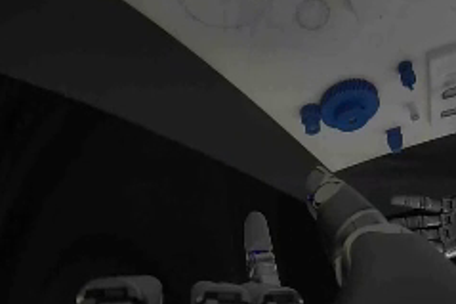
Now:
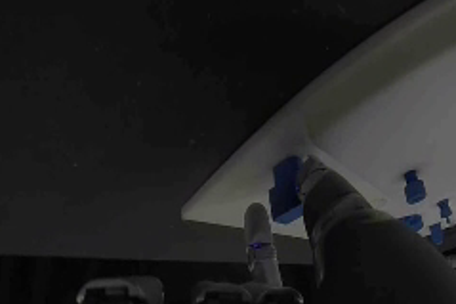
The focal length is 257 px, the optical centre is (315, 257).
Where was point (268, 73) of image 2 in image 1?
out of view
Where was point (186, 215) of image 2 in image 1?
out of view
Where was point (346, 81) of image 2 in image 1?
out of view
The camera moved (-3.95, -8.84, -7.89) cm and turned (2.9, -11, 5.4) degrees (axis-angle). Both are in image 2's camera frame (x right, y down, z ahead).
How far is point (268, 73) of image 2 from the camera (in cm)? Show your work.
In image 1: out of view, so can't triangulate
Depth by eye ≈ 9.2 cm
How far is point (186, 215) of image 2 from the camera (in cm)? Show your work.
In image 1: out of view, so can't triangulate
Depth by eye ≈ 16.6 cm
